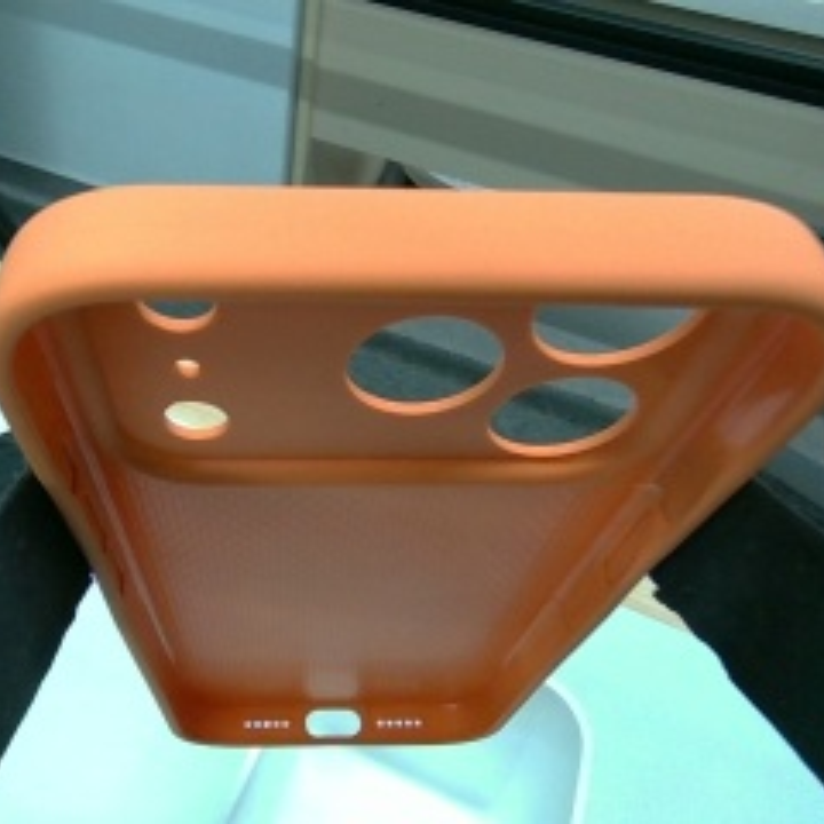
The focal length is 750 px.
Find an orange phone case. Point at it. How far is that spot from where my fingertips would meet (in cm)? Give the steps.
Where the fingertips would meet: pixel (363, 454), depth ≈ 11.2 cm
Orange phone case: pixel (403, 499), depth ≈ 8.8 cm
Ahead = object depth - fingertip depth = 8.8 - 11.2 = -2.4 cm
Right of the fingertips ≈ 0.3 cm
Down from the fingertips ≈ 0.4 cm
Total distance = sqrt(ahead^2 + right^2 + down^2) = sqrt((-2.4)^2 + 0.3^2 + 0.4^2) = 2.5 cm
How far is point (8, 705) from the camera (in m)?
0.076
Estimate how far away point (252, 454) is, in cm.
8.4
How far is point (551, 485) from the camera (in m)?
0.086
